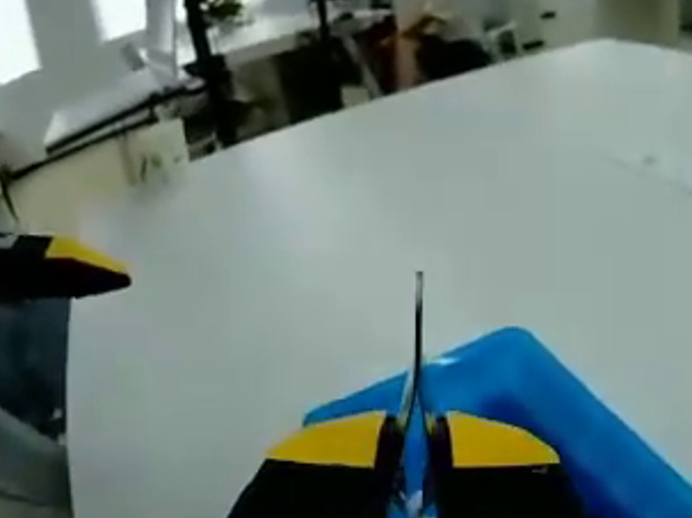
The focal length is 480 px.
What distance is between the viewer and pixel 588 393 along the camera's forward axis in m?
0.191

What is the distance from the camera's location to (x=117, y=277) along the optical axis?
0.225 m

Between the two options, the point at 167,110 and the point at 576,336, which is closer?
the point at 576,336

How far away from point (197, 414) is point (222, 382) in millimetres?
31

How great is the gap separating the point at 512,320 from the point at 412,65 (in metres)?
1.924

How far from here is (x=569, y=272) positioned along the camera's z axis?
0.340 m

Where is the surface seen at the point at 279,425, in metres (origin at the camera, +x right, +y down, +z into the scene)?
(-0.042, 0.103, 0.284)

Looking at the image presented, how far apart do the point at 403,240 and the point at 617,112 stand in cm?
39.6

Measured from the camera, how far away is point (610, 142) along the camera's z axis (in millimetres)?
502

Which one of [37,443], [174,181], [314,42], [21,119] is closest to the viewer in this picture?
[37,443]

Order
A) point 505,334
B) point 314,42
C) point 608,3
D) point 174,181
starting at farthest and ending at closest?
point 608,3, point 314,42, point 174,181, point 505,334

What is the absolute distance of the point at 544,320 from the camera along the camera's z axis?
1.009ft

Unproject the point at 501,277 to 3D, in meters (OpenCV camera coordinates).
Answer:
(0.117, 0.016, 0.356)

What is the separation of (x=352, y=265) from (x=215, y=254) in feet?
0.484

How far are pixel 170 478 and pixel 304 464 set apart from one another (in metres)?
0.228

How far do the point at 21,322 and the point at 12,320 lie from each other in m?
0.020

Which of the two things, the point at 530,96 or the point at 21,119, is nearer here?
the point at 530,96

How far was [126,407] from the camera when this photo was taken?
0.313 meters

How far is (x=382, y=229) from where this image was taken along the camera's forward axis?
447mm

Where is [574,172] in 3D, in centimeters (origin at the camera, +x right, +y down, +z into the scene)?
(23.9, -8.7, 46.1)

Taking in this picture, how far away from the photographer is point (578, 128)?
0.548 meters

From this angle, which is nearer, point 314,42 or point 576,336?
point 576,336

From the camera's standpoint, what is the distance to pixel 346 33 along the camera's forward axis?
1995 mm
